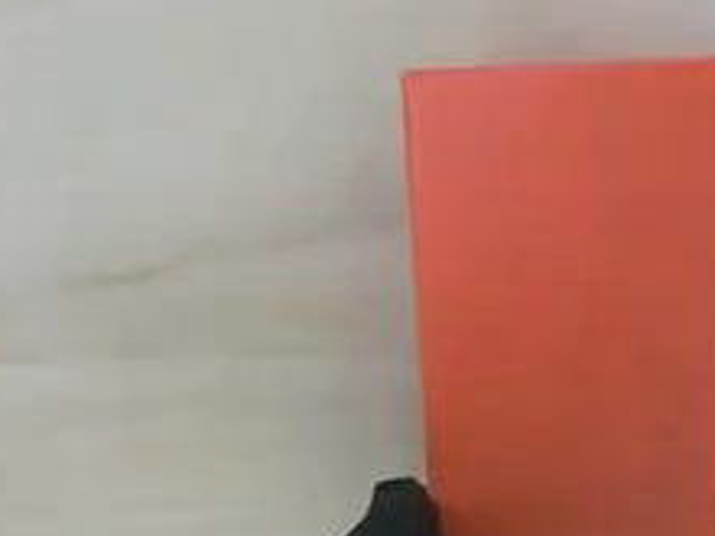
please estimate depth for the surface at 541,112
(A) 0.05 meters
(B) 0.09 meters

B

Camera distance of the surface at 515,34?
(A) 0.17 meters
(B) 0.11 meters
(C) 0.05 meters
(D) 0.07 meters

B

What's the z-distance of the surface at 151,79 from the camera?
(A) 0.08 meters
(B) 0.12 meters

B

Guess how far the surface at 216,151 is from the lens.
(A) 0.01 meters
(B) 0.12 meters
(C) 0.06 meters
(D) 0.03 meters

B

